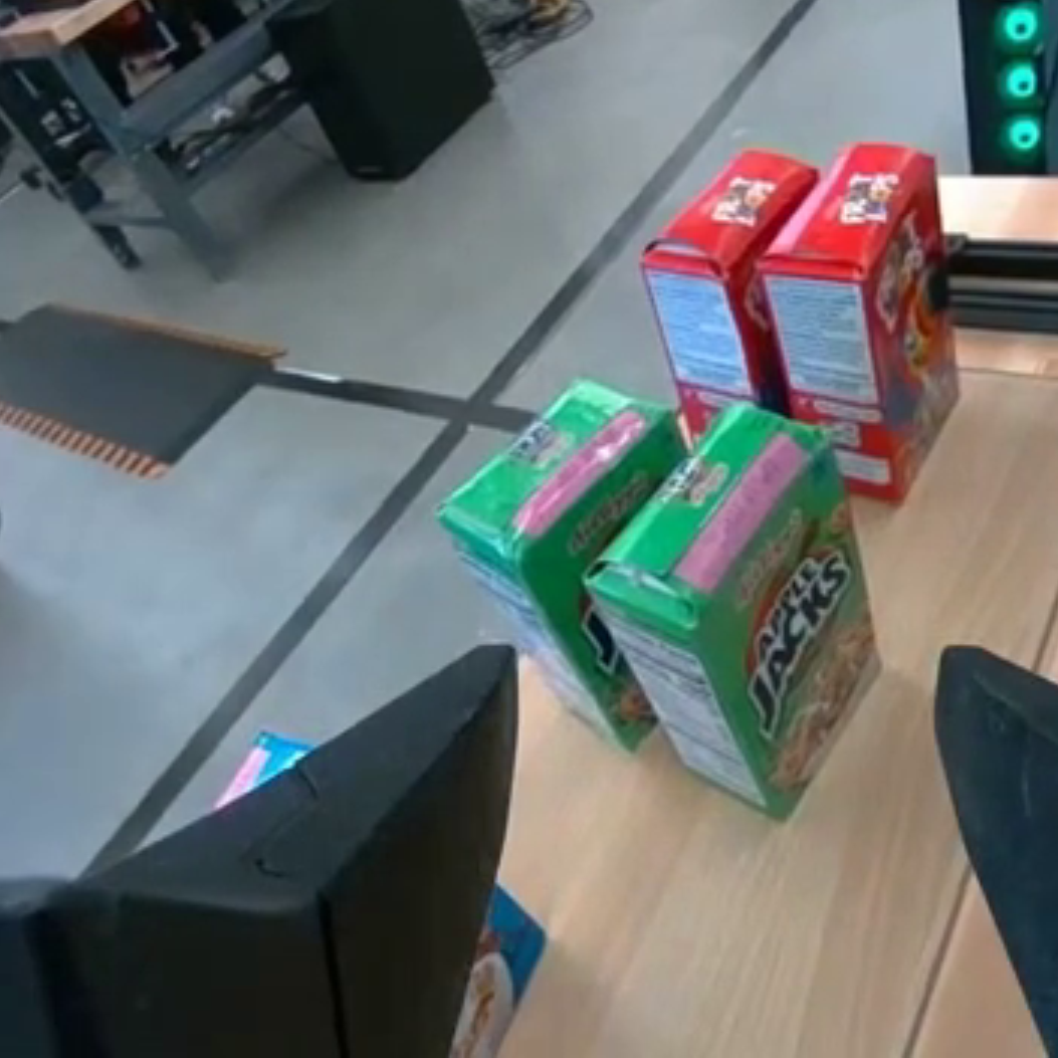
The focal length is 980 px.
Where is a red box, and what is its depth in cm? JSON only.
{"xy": [857, 257], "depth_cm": 32.9}
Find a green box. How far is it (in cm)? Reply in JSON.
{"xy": [727, 577], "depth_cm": 25.7}
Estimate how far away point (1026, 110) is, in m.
2.04
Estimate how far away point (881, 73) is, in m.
2.92
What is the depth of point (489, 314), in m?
2.61
